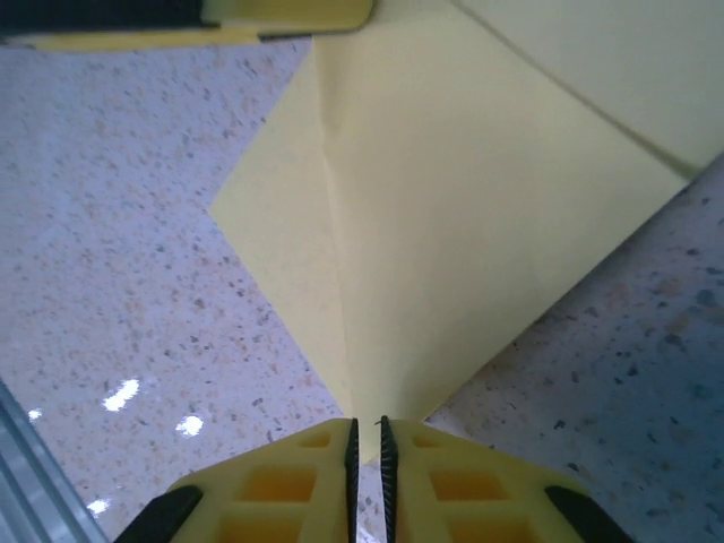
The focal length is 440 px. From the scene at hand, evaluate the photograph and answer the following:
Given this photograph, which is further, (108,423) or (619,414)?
(108,423)

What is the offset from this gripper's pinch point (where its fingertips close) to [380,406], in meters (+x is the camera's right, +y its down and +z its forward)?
(0.003, 0.000, 0.026)

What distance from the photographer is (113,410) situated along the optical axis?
0.191 m

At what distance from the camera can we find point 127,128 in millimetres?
177

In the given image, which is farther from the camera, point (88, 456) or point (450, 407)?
point (88, 456)

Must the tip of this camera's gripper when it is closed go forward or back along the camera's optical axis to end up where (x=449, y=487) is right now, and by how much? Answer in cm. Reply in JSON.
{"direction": "back", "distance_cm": 2.3}

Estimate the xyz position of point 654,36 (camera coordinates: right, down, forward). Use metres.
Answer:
(0.055, -0.045, 0.083)

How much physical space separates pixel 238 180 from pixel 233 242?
20 mm

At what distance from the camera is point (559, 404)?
0.311 ft

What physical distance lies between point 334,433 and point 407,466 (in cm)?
1.7

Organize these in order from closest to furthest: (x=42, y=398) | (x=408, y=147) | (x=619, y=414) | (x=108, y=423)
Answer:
(x=619, y=414) → (x=408, y=147) → (x=108, y=423) → (x=42, y=398)

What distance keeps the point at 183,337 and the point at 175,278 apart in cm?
2.2

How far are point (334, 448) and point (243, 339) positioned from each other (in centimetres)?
7.9

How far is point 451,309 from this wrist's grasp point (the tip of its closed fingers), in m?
0.036

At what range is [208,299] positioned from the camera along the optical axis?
15.4 cm

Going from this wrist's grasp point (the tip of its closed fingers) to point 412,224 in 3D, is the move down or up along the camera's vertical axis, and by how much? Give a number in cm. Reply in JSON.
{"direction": "up", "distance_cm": 4.7}

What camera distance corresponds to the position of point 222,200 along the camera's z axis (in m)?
0.149

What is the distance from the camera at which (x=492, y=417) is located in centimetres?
10.3

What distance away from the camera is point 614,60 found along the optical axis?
8.7cm

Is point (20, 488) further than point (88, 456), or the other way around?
point (20, 488)

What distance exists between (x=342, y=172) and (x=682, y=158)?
77 millimetres

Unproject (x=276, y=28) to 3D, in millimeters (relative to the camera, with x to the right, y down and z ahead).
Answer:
(-15, -44, 77)

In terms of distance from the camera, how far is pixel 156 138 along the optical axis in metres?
0.166

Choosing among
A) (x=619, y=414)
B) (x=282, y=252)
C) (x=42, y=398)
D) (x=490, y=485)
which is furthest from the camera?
(x=42, y=398)

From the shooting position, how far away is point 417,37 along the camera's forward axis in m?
0.107

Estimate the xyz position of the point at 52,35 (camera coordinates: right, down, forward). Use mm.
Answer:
(-43, -33, 60)

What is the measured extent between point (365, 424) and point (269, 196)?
0.242ft
